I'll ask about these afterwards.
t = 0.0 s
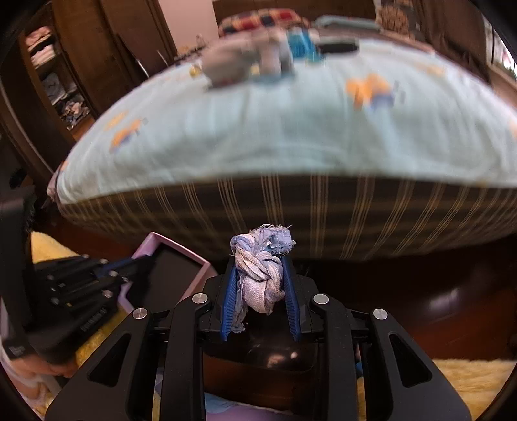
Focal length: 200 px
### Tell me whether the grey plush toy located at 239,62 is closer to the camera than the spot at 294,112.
No.

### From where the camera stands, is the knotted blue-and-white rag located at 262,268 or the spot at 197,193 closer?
knotted blue-and-white rag located at 262,268

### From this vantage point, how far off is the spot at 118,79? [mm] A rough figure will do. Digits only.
968

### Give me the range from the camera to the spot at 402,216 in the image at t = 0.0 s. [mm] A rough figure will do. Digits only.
156

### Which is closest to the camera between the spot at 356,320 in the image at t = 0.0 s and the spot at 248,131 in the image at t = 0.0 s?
spot at 356,320 in the image at t = 0.0 s

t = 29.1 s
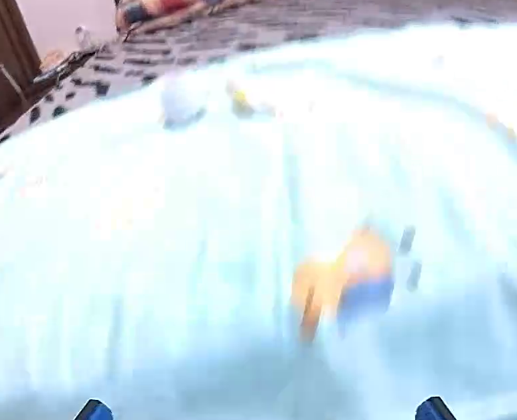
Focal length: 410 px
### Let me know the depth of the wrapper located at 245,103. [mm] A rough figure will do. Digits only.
414

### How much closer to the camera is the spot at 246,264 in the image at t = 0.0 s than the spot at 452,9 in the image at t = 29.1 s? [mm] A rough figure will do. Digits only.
647

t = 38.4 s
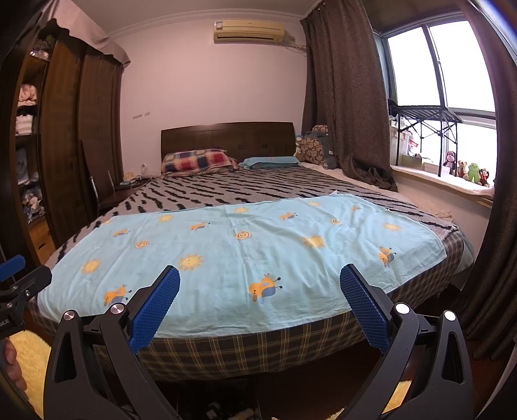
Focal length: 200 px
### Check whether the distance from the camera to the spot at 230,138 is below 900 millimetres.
No.

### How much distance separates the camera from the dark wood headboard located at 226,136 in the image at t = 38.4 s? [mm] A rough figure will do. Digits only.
1997

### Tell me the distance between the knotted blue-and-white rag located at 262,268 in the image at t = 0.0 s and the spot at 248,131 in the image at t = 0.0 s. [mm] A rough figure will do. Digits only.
110

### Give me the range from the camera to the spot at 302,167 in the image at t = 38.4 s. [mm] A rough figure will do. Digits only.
1937

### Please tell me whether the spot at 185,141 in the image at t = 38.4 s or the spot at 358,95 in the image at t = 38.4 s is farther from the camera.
spot at 185,141 in the image at t = 38.4 s

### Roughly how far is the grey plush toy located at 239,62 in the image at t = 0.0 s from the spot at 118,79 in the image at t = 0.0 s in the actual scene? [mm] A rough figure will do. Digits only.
1550

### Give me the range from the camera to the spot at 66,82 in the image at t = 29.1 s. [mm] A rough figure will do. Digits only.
1117

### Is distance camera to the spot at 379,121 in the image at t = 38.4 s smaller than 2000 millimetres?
Yes.

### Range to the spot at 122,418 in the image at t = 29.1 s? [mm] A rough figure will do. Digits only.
172

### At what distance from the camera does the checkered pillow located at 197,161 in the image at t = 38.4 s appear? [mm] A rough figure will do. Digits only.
1652

